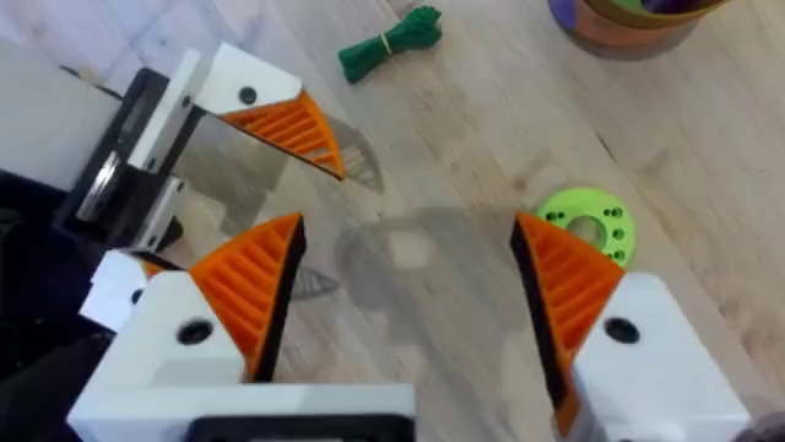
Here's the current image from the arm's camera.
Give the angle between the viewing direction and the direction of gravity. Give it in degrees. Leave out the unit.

5

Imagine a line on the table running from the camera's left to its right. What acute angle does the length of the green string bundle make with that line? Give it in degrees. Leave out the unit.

26

